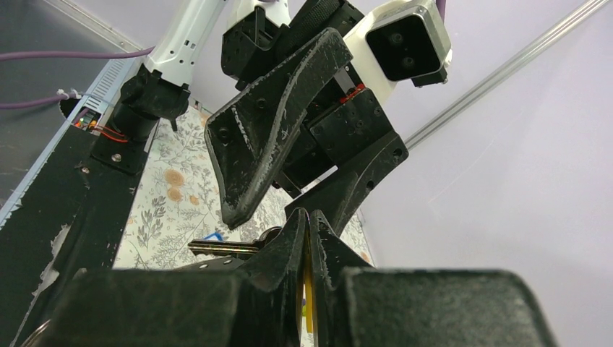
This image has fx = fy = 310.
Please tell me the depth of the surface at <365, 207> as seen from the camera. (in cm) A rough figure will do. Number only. 113
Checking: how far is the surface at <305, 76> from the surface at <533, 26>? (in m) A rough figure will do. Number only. 1.01
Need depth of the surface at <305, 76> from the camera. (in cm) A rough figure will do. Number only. 17
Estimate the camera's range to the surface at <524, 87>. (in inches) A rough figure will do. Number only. 35
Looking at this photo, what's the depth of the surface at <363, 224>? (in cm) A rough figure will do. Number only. 109
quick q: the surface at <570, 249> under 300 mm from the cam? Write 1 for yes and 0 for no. 0
